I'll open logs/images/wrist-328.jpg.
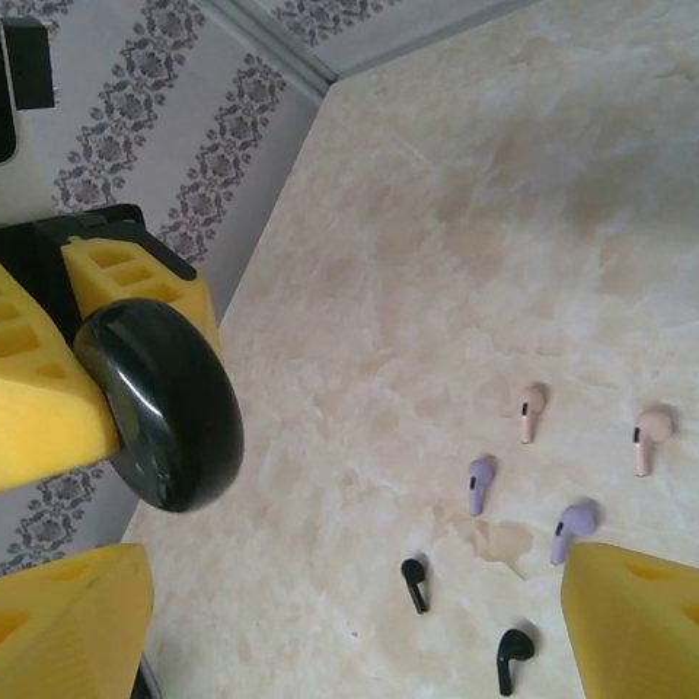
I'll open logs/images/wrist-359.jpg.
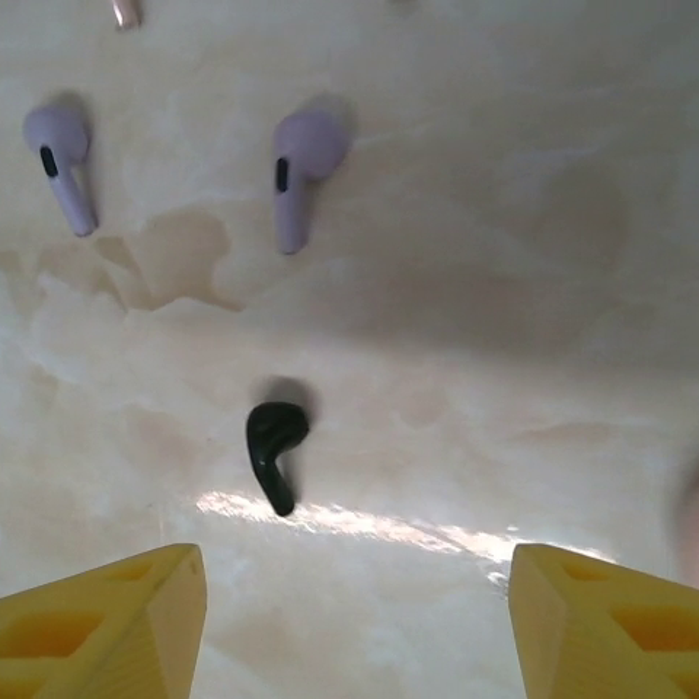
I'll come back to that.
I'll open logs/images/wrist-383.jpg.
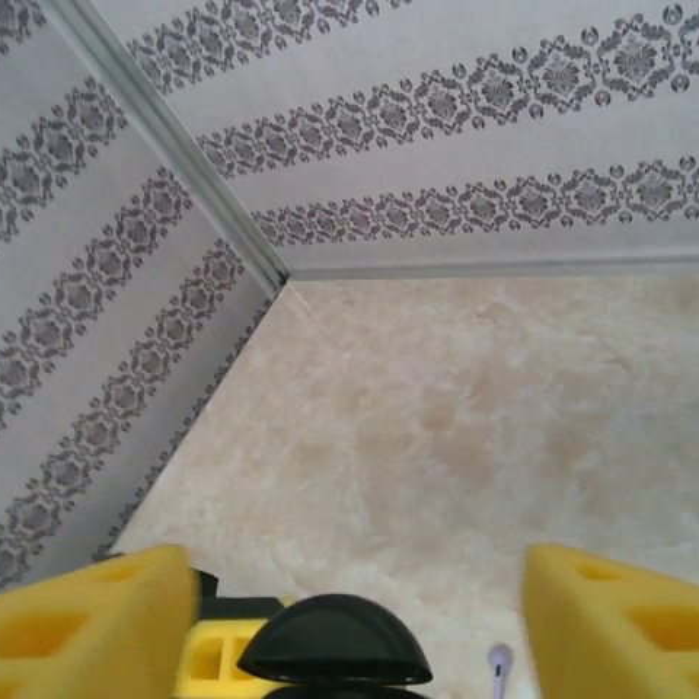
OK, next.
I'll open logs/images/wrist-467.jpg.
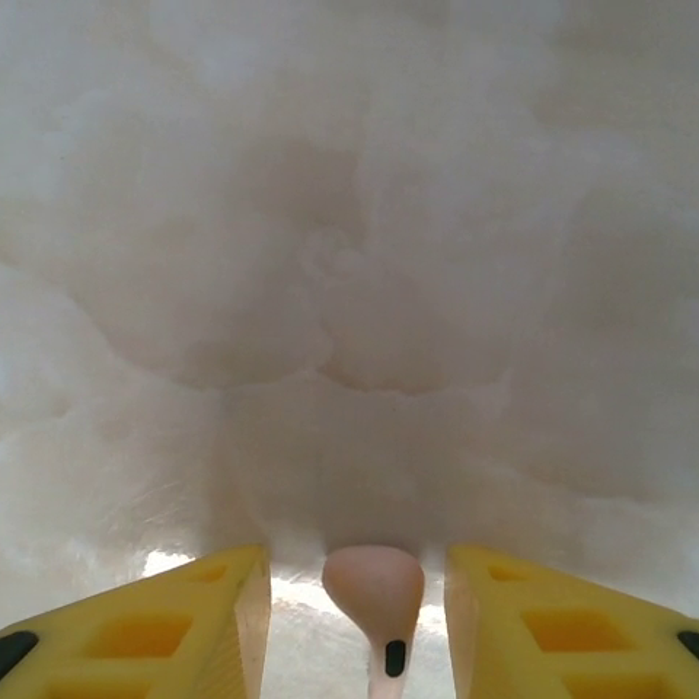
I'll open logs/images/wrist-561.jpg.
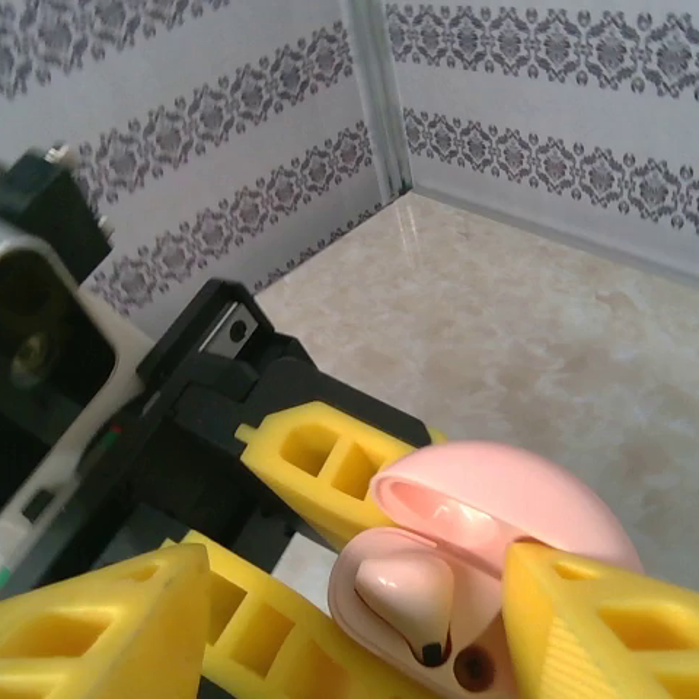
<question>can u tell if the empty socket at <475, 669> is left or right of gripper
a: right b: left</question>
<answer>a</answer>
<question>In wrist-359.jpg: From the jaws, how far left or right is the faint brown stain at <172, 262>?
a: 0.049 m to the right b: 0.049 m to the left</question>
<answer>b</answer>
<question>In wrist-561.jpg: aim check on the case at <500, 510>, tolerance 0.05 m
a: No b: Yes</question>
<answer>b</answer>
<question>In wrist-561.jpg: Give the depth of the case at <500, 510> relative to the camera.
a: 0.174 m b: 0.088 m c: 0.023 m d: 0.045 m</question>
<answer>b</answer>
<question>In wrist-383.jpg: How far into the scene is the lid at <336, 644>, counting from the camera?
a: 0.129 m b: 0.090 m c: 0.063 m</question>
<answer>a</answer>
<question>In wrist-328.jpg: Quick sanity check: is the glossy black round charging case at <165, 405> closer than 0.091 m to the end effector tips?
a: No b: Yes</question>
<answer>b</answer>
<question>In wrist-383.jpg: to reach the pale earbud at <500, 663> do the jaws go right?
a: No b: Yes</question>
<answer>b</answer>
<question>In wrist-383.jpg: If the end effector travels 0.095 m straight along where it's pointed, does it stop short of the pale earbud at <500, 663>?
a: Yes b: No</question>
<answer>a</answer>
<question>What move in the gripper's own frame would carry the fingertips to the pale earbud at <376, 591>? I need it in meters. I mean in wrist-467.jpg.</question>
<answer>0.003 m to the right, 0.001 m down and 0.003 m back.</answer>
